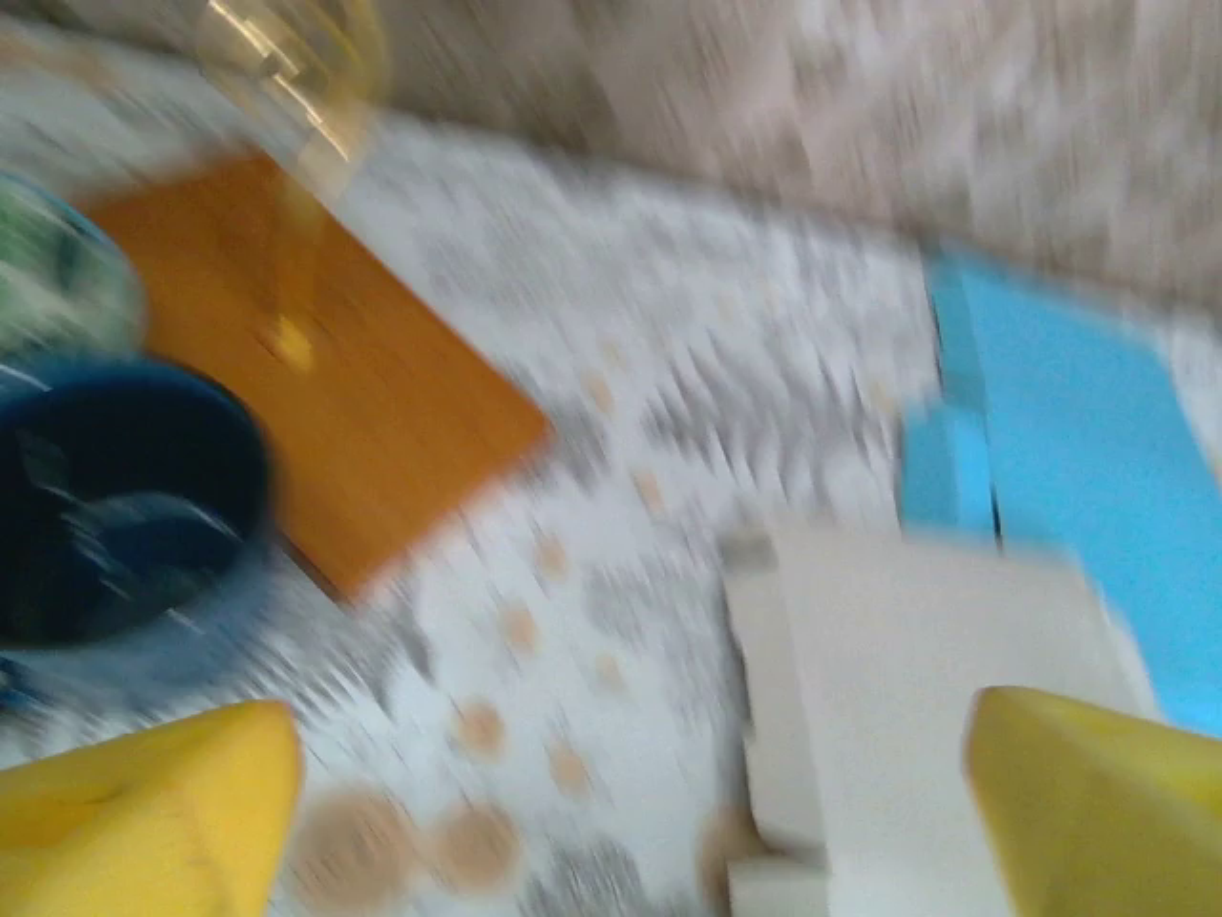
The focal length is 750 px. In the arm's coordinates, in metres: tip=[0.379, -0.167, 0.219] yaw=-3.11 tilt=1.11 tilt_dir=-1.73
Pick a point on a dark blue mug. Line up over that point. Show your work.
Dark blue mug: at (138, 526)
Where the gripper would land: (417, 890)
Offset right in the image ≈ -0.115 m
Offset up in the image ≈ 0.107 m
Image right, in the arm's axes = (cos(yaw), sin(yaw)) = (cos(-3.11), sin(-3.11)) = (-1.000, -0.032)
Image up, in the arm's axes = (-sin(yaw), cos(yaw)) = (0.032, -1.000)
Move = offset right × image right + offset up × image up = -0.115 × (-1.000, -0.032) + 0.107 × (0.032, -1.000) = (0.118, -0.103) m
Target = tip + move = (0.379, -0.167) + (0.118, -0.103) = (0.497, -0.270) m
Distance to move = √(0.118² + (-0.103)²) = 0.157 m
Lined up to begin with (within 0.02 m)? 0.157 ≥ 0.02, so no
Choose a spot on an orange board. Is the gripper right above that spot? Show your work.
Orange board: at (401, 421)
Where the gripper would land: (417, 890)
Offset right in the image ≈ -0.035 m
Offset up in the image ≈ 0.169 m
Image right, in the arm's axes = (cos(yaw), sin(yaw)) = (cos(-3.11), sin(-3.11)) = (-1.000, -0.032)
Image up, in the arm's axes = (-sin(yaw), cos(yaw)) = (0.032, -1.000)
Move = offset right × image right + offset up × image up = -0.035 × (-1.000, -0.032) + 0.169 × (0.032, -1.000) = (0.040, -0.168) m
Target = tip + move = (0.379, -0.167) + (0.040, -0.168) = (0.419, -0.335) m
Distance to move = √(0.040² + (-0.168)²) = 0.173 m
Lined up (within 0.02 m)? 0.173 ≥ 0.02, so no
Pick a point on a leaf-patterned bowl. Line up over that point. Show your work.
Leaf-patterned bowl: at (69, 287)
Where the gripper would land: (417, 890)
Offset right in the image ≈ -0.162 m
Offset up in the image ≈ 0.186 m
Image right, in the arm's axes = (cos(yaw), sin(yaw)) = (cos(-3.11), sin(-3.11)) = (-1.000, -0.032)
Image up, in the arm's axes = (-sin(yaw), cos(yaw)) = (0.032, -1.000)
Move = offset right × image right + offset up × image up = -0.162 × (-1.000, -0.032) + 0.186 × (0.032, -1.000) = (0.168, -0.181) m
Target = tip + move = (0.379, -0.167) + (0.168, -0.181) = (0.547, -0.348) m
Distance to move = √(0.168² + (-0.181)²) = 0.247 m
Lined up to begin with (within 0.02 m)? 0.247 ≥ 0.02, so no
